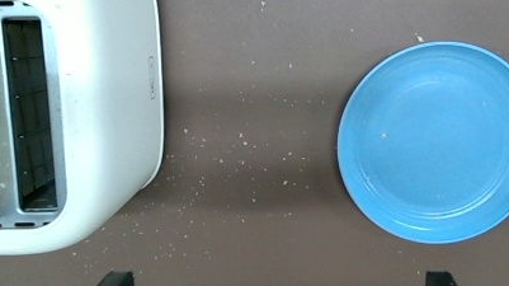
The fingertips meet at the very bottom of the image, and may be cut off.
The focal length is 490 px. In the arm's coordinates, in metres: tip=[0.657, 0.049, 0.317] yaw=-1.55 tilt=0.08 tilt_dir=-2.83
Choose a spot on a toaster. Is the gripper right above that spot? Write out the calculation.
Toaster: at (29, 79)
Going straight down, the gripper lands at: (294, 105)
Offset right in the image ≈ -0.183 m
Offset up in the image ≈ 0.048 m
Image right, in the arm's axes = (cos(yaw), sin(yaw)) = (cos(-1.55), sin(-1.55)) = (0.021, -1.000)
Image up, in the arm's axes = (-sin(yaw), cos(yaw)) = (1.000, 0.021)
Move = offset right × image right + offset up × image up = -0.183 × (0.021, -1.000) + 0.048 × (1.000, 0.021) = (0.044, 0.184) m
Goal = tip + move = (0.657, 0.049) + (0.044, 0.184) = (0.701, 0.233) m
Length of the move = √(0.044² + 0.184²) = 0.189 m
Lined up (within 0.02 m)? 0.189 ≥ 0.02, so no
